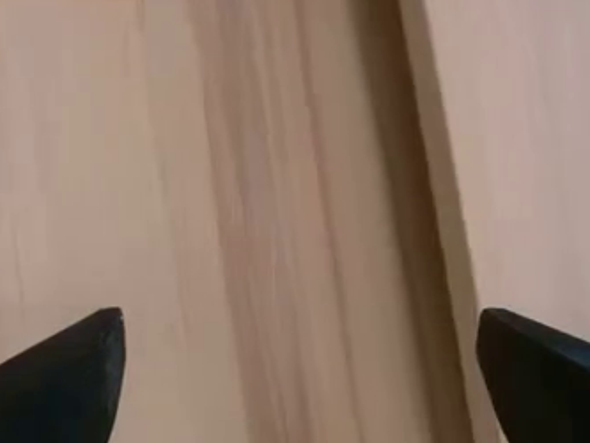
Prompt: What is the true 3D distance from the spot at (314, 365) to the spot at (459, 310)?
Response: 0.059 m

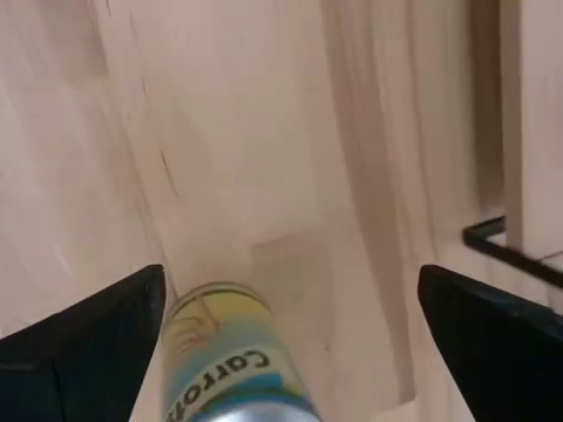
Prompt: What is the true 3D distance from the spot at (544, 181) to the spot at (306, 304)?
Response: 0.147 m

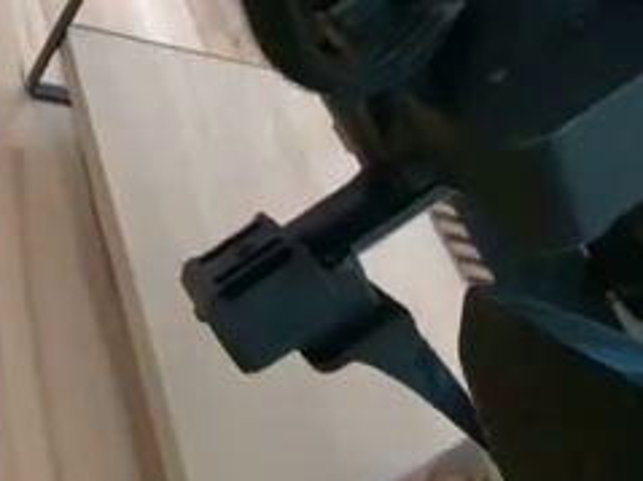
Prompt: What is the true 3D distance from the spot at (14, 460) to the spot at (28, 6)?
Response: 0.274 m

